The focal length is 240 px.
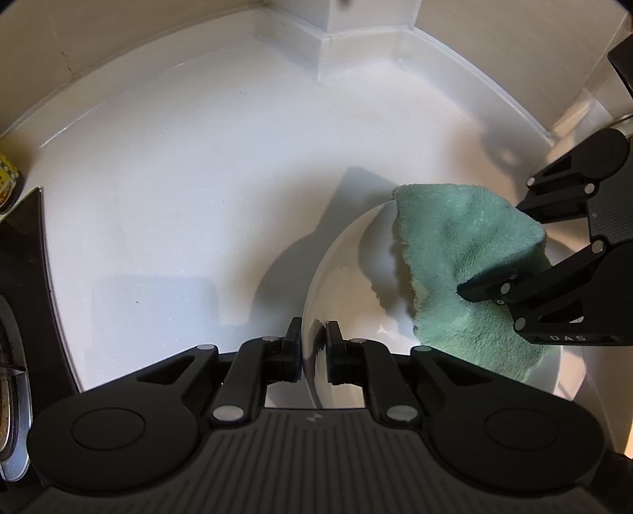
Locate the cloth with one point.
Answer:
[467,269]

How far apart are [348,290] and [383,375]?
3.47 inches

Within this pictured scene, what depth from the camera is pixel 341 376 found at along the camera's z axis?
95mm

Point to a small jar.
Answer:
[8,182]

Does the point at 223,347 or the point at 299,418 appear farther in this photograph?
the point at 223,347

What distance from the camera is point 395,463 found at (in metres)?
0.037

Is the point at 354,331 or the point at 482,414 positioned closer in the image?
the point at 482,414

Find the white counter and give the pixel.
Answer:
(178, 198)

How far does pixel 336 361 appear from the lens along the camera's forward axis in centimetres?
9.3

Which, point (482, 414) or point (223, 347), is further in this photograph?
point (223, 347)

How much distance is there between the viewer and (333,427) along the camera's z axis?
51 mm

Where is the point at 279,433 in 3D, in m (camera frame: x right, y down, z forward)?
(-0.009, 0.042, 0.049)

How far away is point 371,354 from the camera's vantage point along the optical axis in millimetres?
88

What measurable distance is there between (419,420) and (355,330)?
0.112m

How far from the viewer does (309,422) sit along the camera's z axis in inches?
2.07

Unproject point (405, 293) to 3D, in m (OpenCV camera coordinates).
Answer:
(0.068, 0.025, 0.175)

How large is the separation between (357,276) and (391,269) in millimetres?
29

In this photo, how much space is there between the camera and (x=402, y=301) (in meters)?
0.175

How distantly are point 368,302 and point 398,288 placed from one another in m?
0.026

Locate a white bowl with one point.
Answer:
[340,261]

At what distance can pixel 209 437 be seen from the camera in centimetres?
4.4
